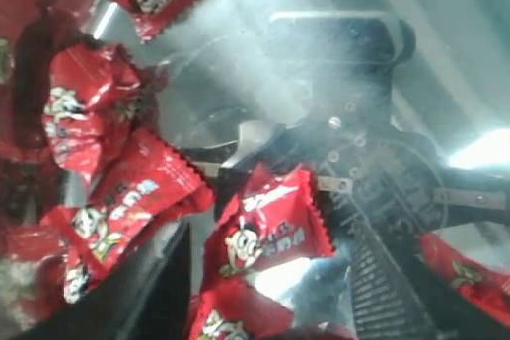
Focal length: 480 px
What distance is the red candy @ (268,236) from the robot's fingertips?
0.4in
